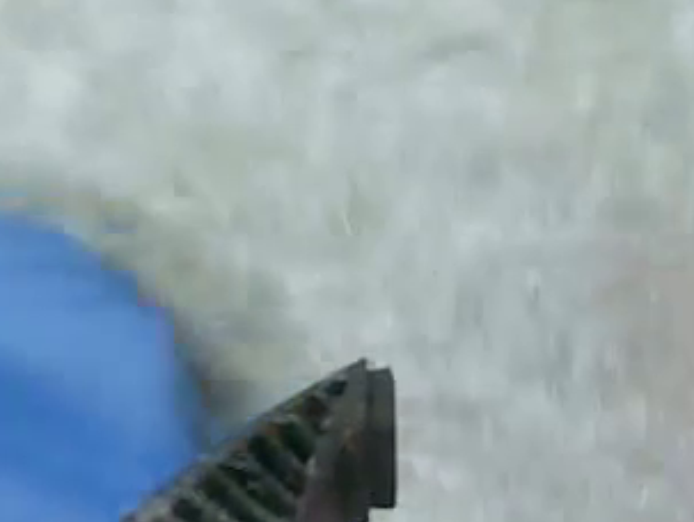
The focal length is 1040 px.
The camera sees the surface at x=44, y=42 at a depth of 7.2 in.
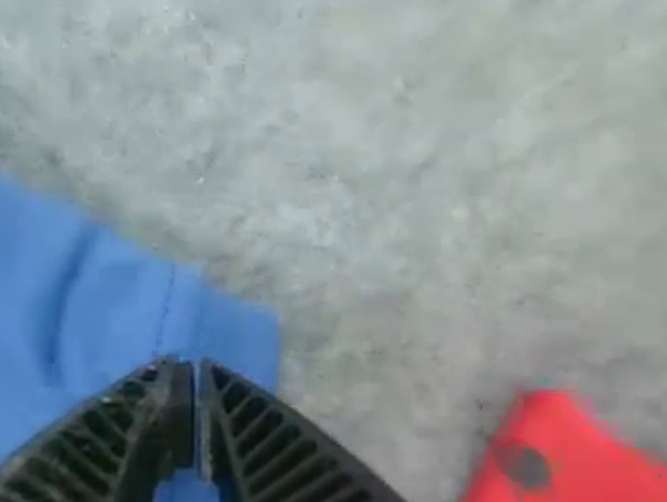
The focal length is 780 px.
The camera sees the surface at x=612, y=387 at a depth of 7.0 in.
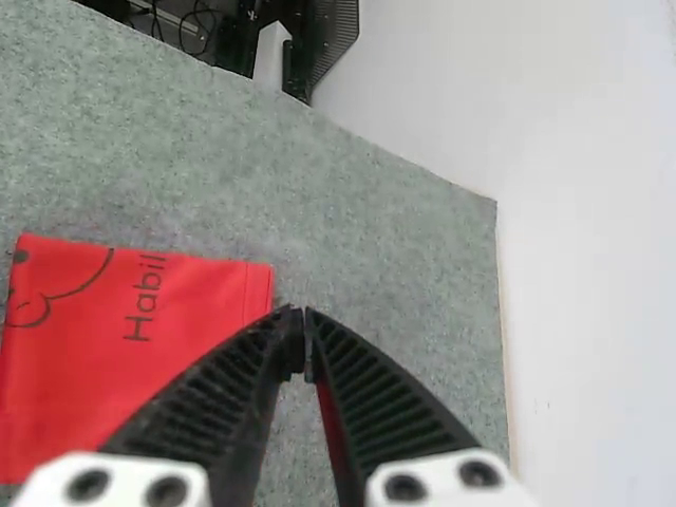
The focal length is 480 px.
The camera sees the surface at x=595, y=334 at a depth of 17.8 in.
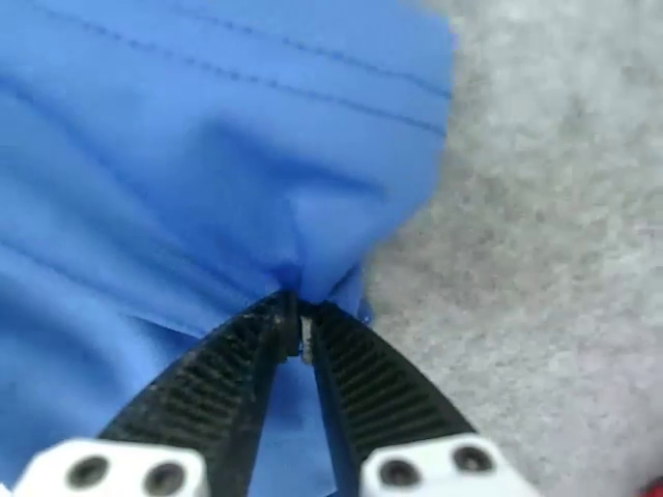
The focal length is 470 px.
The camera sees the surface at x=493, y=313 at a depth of 4.7 in.
